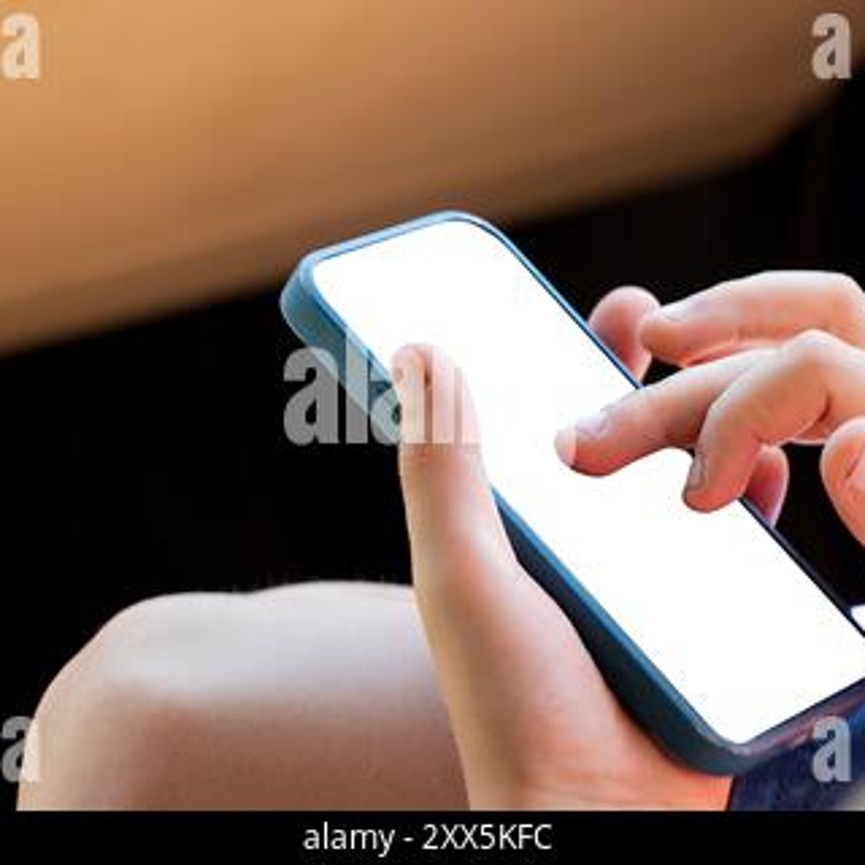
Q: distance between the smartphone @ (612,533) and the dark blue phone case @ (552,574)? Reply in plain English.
About 25mm.
